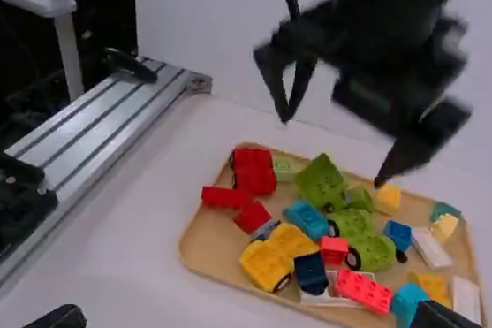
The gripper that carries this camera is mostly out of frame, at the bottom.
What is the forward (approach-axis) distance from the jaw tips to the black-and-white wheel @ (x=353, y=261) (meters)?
0.284 m
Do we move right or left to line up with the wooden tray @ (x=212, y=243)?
left
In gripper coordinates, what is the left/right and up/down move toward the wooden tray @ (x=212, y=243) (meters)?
0.046 m left and 0.173 m down
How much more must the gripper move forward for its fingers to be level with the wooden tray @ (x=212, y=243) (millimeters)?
297 mm
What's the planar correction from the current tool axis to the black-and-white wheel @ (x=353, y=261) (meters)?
0.131 m right and 0.191 m down
